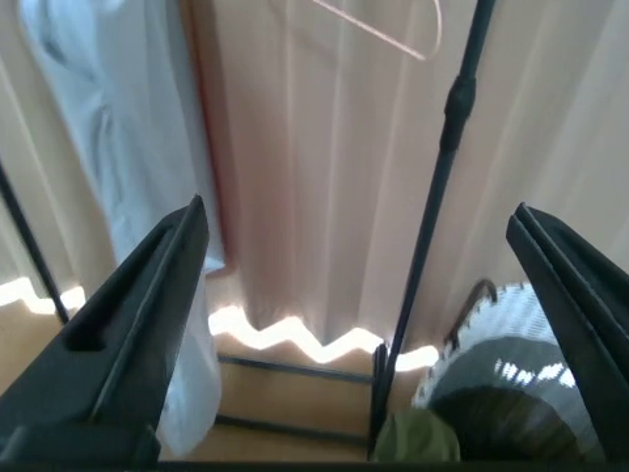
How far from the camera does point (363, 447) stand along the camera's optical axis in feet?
3.192

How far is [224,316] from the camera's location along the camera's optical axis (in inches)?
46.54

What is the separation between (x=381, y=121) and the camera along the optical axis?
2.562ft

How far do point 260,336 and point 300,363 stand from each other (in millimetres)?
136

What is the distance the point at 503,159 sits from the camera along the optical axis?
79.6 centimetres

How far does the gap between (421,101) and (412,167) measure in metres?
0.139

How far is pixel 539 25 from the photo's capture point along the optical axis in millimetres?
646

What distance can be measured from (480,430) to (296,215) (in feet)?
2.076

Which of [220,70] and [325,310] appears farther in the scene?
[325,310]

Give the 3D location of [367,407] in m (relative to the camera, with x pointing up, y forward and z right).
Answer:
(-0.419, 1.037, 0.131)

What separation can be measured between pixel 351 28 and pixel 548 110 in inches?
14.62

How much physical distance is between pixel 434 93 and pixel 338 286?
553 mm

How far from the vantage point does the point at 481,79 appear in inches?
27.82

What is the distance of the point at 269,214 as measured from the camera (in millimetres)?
954

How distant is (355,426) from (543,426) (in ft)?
1.398

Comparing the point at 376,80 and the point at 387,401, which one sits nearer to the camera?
the point at 376,80

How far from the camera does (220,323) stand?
117.3 centimetres

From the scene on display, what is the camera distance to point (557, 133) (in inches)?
29.29

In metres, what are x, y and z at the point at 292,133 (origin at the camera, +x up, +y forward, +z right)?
(0.195, 0.808, -0.040)

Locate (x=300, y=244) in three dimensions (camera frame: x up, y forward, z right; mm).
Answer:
(-20, 1019, -32)

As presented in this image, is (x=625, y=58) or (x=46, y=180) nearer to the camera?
(x=625, y=58)
